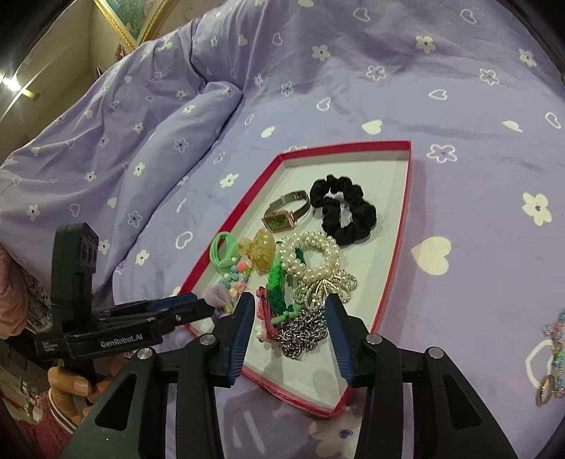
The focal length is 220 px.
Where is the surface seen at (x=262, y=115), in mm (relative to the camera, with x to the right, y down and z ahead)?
(-66, -338, 509)

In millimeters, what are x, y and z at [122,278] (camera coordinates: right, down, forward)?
(-410, 90, 422)

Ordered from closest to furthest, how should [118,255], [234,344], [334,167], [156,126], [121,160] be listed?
[234,344], [334,167], [118,255], [121,160], [156,126]

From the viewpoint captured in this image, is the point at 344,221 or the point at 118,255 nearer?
the point at 344,221

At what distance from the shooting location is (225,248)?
0.870 feet

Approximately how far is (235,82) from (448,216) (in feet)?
2.456

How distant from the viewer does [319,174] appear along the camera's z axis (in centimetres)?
29.6

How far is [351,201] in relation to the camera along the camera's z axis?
0.691 ft

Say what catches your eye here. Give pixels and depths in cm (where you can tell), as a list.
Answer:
- red-rimmed tray (403,219): 15.6 cm
- ring (541,395)
- duvet (148,134): 58.7 cm

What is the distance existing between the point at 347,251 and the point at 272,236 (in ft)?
0.271

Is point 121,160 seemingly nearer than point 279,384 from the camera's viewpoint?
No

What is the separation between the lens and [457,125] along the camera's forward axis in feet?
0.669

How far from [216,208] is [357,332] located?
0.344m

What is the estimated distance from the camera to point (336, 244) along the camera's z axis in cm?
19.1

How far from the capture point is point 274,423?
110mm

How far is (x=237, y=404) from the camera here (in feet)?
0.420

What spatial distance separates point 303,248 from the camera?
0.220 metres
